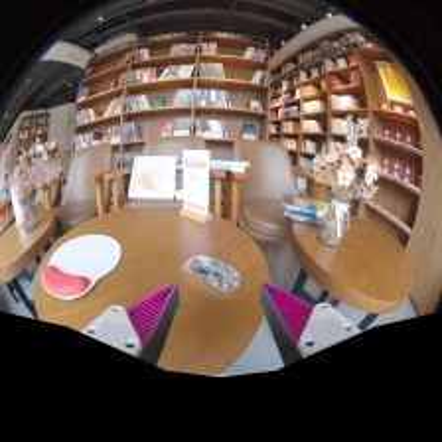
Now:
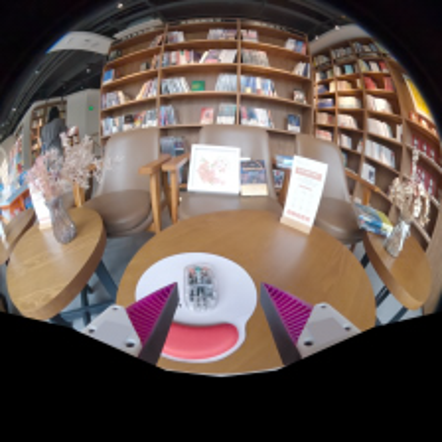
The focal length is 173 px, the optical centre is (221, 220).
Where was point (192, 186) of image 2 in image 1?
[132, 193]
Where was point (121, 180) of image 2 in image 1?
[81, 191]
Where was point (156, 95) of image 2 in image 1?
[120, 113]
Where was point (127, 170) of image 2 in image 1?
[85, 182]
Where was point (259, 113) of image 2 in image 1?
[213, 125]
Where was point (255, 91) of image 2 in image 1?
[210, 103]
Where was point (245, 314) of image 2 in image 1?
[100, 275]
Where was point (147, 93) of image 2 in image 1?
[113, 111]
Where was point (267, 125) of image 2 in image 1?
[221, 135]
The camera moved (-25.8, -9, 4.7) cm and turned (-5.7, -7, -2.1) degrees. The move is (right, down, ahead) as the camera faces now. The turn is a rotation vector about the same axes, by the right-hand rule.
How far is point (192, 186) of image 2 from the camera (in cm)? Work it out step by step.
In image 1: (132, 193)
Lens distortion: too large to triangulate
Depth ≈ 97.5 cm
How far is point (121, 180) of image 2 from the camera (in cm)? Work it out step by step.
In image 1: (81, 191)
Lens distortion: too large to triangulate
Depth ≈ 102.6 cm
